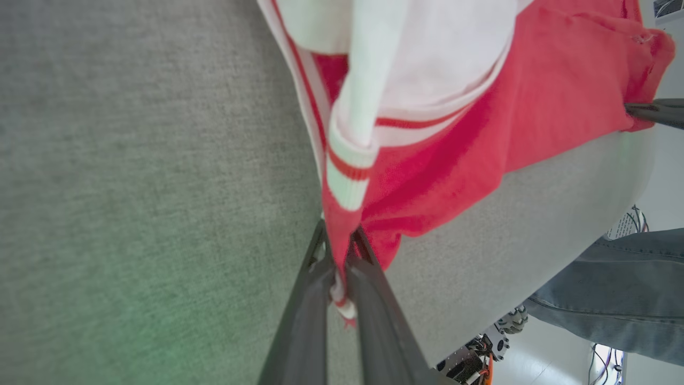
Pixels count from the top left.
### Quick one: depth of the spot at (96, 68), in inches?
That's 3.0 in.

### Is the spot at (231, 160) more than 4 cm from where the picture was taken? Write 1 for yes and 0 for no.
1

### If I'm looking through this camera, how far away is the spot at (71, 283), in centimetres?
Roughly 7.8 cm.

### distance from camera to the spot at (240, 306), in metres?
It's about 0.100 m away.

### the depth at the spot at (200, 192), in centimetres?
Somewhere near 9.0 cm.

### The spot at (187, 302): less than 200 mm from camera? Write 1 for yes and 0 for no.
1

